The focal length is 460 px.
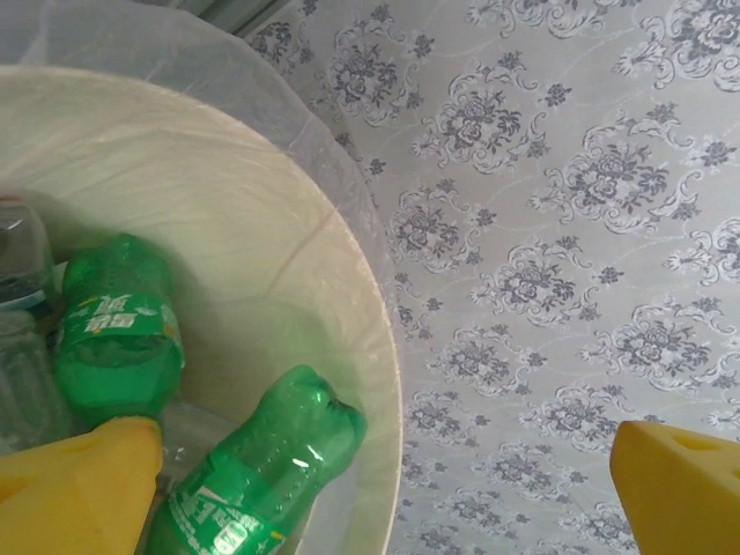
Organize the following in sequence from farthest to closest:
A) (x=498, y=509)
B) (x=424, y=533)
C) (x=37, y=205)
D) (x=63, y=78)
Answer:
(x=424, y=533), (x=498, y=509), (x=37, y=205), (x=63, y=78)

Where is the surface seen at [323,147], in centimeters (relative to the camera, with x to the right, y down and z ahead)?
(-2.6, -6.5, 22.6)

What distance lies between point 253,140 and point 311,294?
0.10 m

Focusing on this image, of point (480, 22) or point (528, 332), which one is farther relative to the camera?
point (528, 332)

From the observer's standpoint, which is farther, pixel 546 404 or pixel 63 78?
pixel 546 404

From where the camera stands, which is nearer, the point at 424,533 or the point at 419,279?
the point at 419,279

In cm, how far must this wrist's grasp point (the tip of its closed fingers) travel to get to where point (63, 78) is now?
15.6

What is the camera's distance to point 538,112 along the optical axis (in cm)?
26.6

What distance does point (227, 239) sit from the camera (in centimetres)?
27.9

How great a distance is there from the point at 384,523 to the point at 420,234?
0.637 ft

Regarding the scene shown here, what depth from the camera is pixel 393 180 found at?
1.087 ft

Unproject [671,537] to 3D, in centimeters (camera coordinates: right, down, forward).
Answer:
(5.0, 4.4, 7.5)

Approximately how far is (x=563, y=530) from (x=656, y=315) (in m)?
0.24

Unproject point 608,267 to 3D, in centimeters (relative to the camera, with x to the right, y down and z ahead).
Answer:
(14.8, -0.7, 28.6)

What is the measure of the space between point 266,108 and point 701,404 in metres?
0.32

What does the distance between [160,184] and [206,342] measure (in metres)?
0.14

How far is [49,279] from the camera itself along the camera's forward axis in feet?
0.75

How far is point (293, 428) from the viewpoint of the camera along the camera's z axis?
0.23 meters

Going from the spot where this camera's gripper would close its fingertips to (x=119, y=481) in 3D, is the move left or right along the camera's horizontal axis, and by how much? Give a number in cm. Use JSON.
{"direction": "left", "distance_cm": 4.8}

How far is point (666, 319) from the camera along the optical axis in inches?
11.10

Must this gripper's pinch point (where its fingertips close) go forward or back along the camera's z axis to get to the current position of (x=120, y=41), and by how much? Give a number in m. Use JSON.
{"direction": "forward", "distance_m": 0.063}

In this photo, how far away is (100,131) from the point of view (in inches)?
7.44

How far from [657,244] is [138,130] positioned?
11.10 inches

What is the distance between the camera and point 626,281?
28.4 cm

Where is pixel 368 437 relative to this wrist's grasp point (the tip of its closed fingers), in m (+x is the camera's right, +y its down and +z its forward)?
(-0.006, 0.058, 0.172)

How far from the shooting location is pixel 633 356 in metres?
0.30

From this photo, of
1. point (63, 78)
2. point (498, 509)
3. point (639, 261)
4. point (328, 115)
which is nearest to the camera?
point (63, 78)
